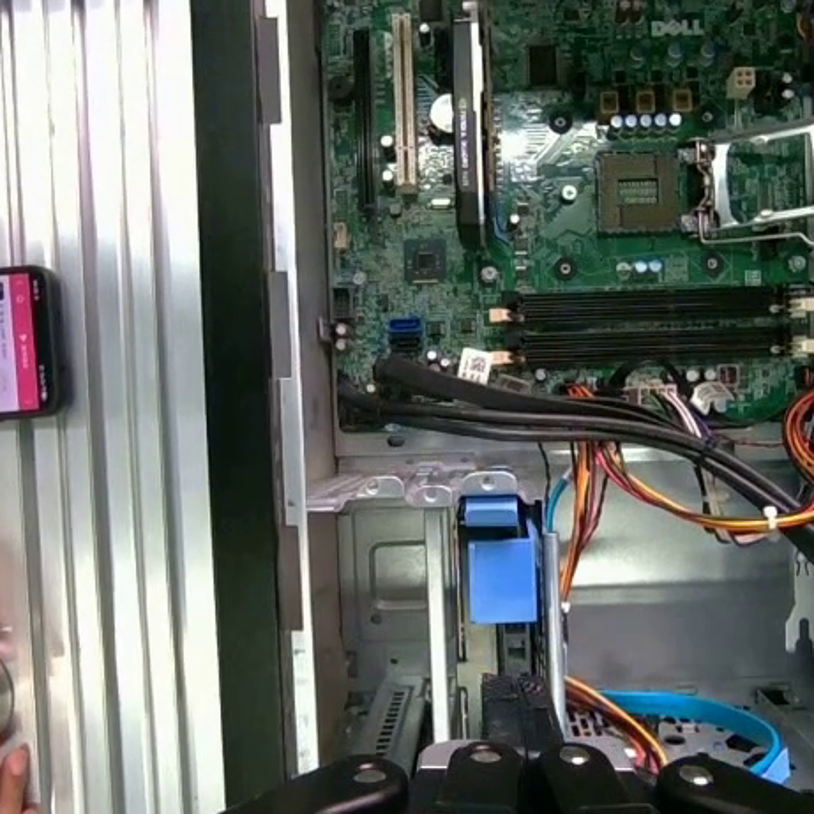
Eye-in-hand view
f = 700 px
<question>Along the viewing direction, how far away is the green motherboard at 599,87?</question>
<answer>35 cm</answer>
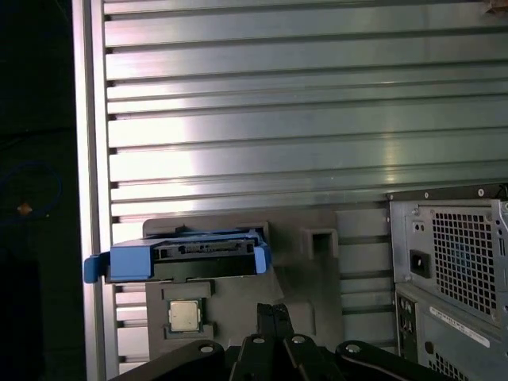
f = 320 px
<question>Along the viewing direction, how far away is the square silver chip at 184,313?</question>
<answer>34 cm</answer>
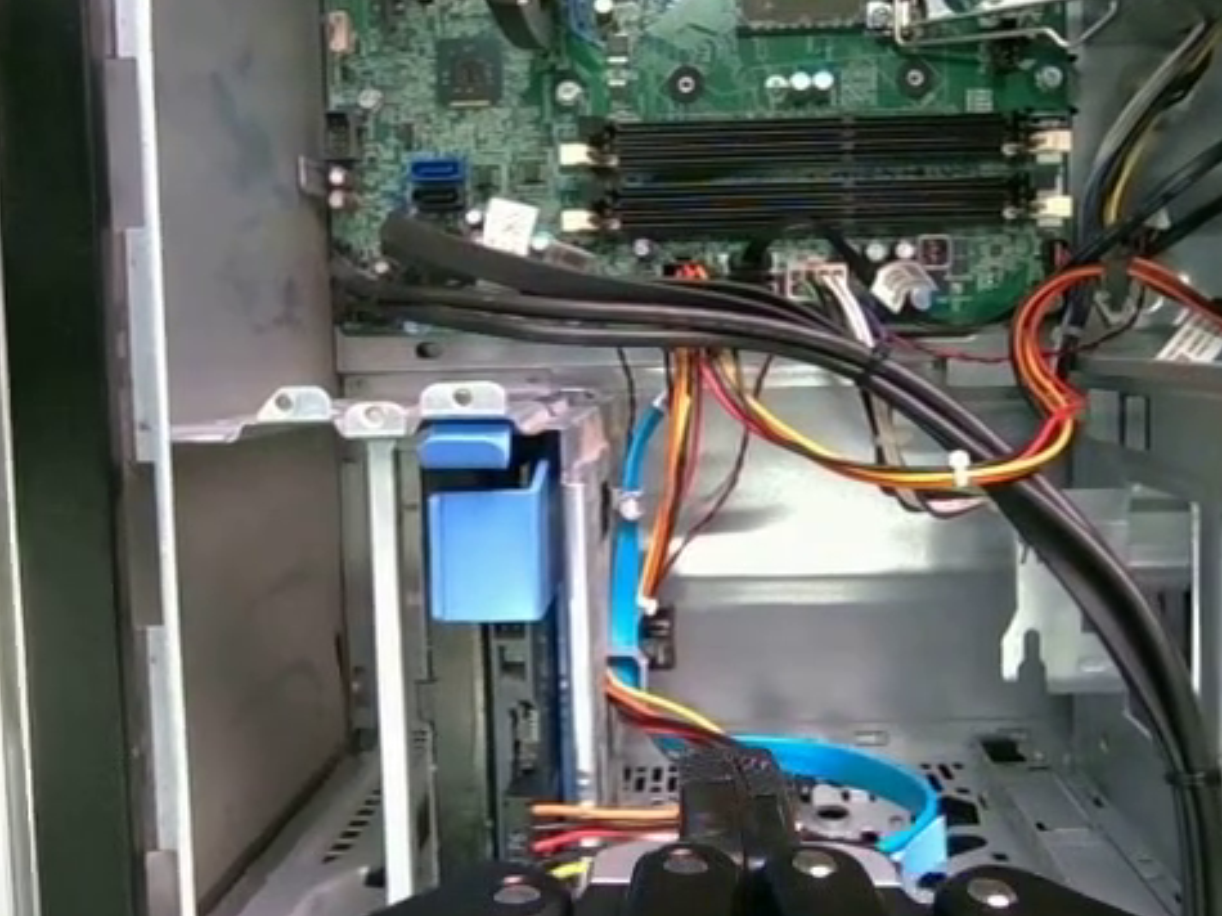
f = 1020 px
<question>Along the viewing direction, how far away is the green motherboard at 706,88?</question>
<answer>34 cm</answer>
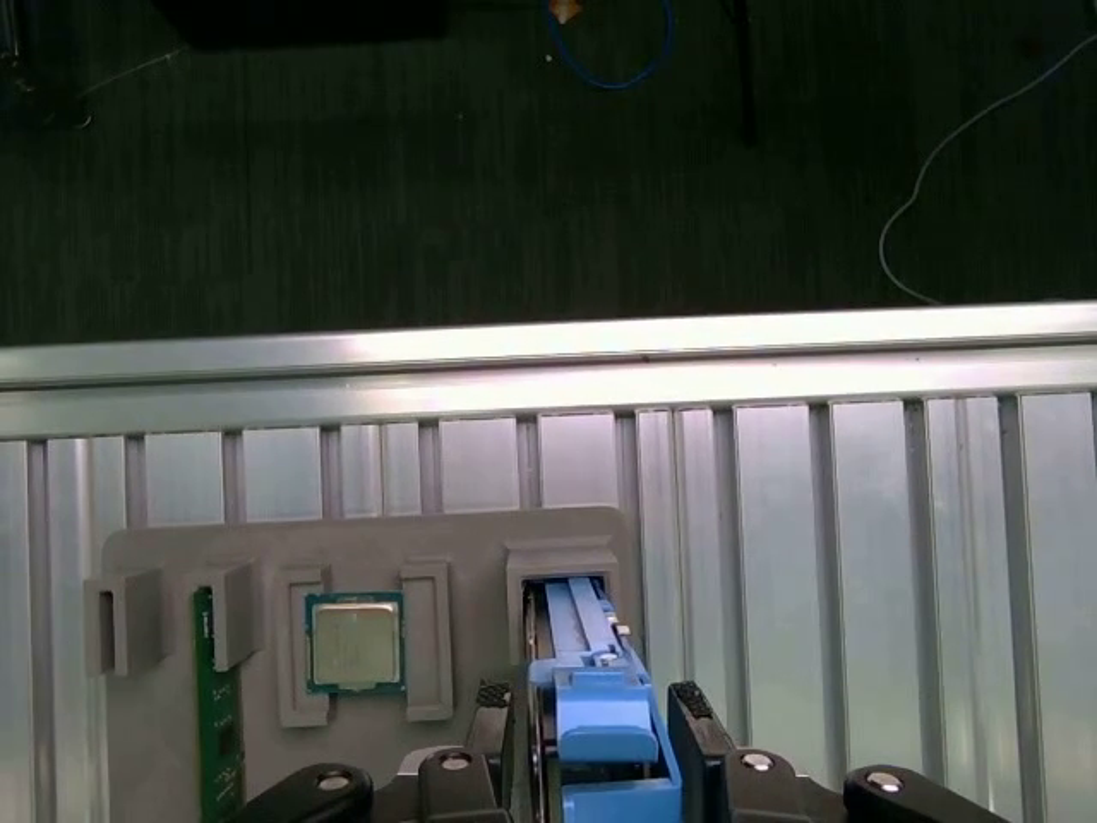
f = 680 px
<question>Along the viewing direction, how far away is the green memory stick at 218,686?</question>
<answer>25 cm</answer>
